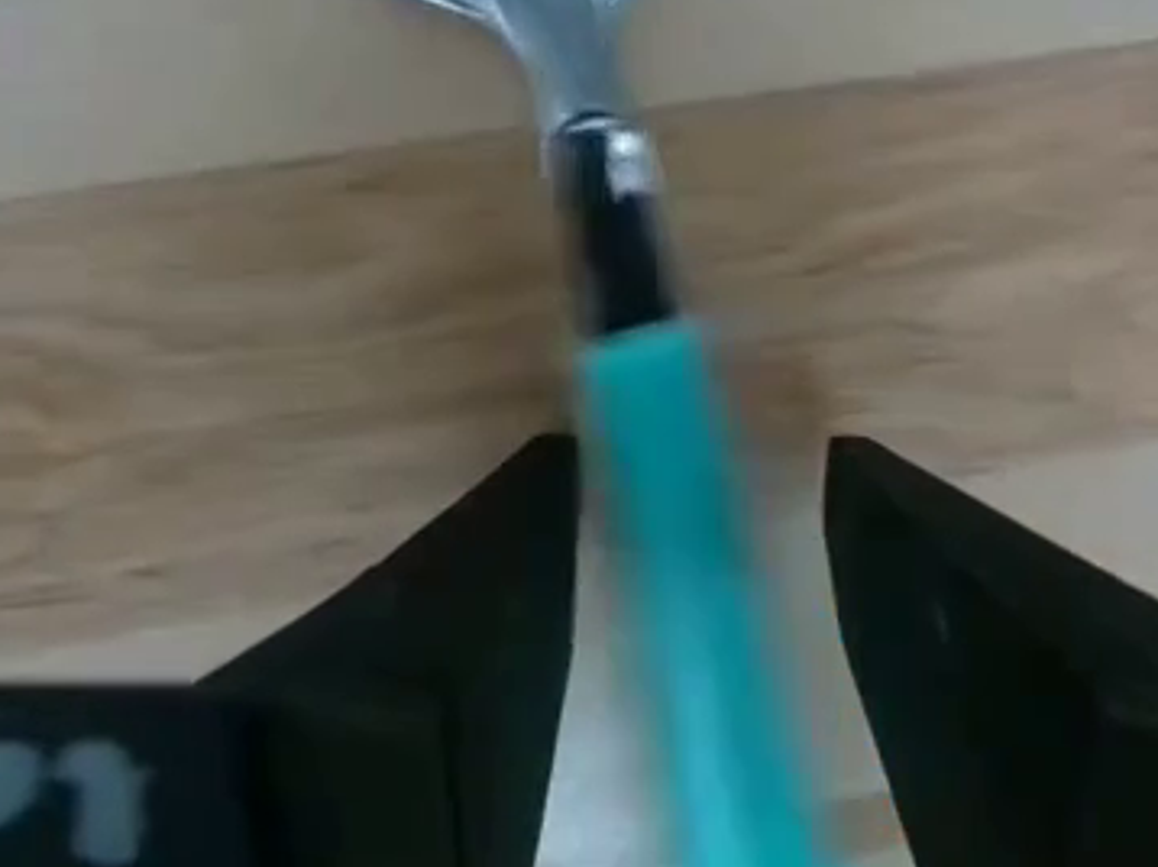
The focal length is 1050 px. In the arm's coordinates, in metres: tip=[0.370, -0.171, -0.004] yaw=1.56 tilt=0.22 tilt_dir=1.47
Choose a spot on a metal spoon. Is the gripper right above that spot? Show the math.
Metal spoon: pixel (603, 266)
Spot straight below the gripper: (709, 486)
Error right in the picture ≈ -0.011 m
Error up in the picture ≈ 0.025 m
Picture right, in the arm's axes = (cos(yaw), sin(yaw)) = (cos(1.56), sin(1.56)) = (0.011, 1.000)
Picture up, in the arm's axes = (-sin(yaw), cos(yaw)) = (-1.000, 0.011)
Move = error right · picture right + error up · picture up = -0.011 · (0.011, 1.000) + 0.025 · (-1.000, 0.011) = (-0.025, -0.011) m
Goal = tip + move = (0.370, -0.171) + (-0.025, -0.011) = (0.345, -0.182) m
Distance to move = √((-0.025)² + (-0.011)²) = 0.027 m
Lined up (within 0.02 m)? 0.027 ≥ 0.02, so no
